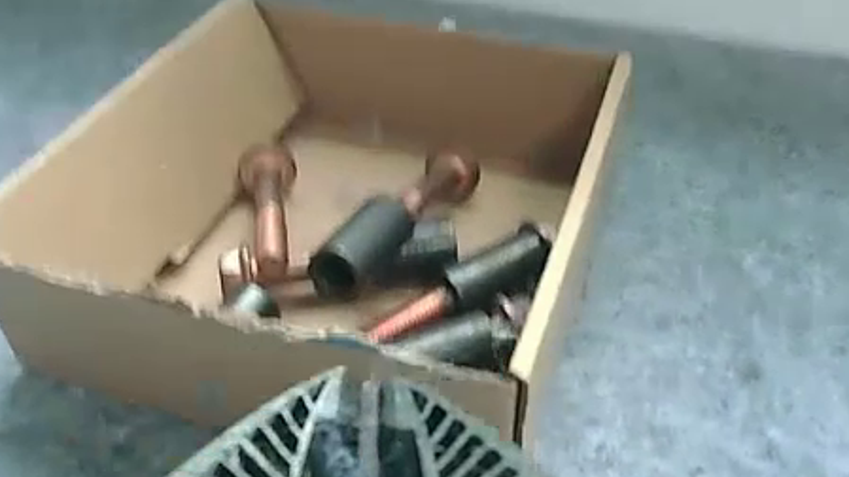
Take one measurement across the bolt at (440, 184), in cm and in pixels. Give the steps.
True size ≈ 1.8 cm
Edge pixels: (430, 156), (446, 201)
Size in the image = √((446 - 430)² + (201 - 156)²) = 48 px
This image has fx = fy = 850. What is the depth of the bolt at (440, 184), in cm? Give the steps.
Depth = focal length × true size / size in the image = 850 × 1.8 / 48 = 31.9 cm
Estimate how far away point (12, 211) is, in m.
0.232
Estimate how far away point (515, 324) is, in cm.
24.1
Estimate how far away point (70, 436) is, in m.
0.234
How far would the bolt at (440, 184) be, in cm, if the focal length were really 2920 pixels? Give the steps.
Depth = focal length × true size / size in the image = 2920 × 1.8 / 48 = 109.5 cm
